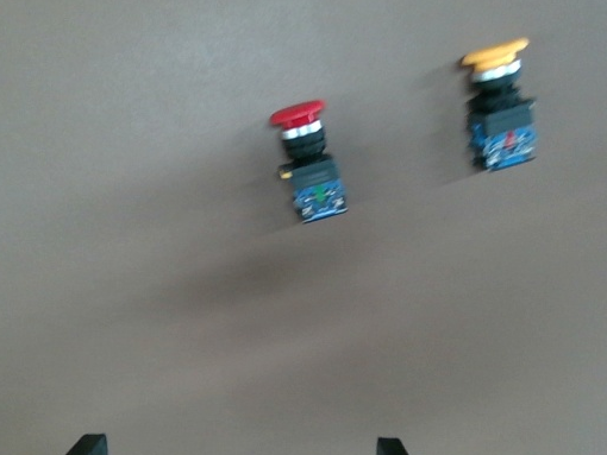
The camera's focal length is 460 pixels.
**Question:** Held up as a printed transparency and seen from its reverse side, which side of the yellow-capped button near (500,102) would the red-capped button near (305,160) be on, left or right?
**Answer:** right

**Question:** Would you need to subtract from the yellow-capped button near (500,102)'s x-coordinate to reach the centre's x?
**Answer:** yes

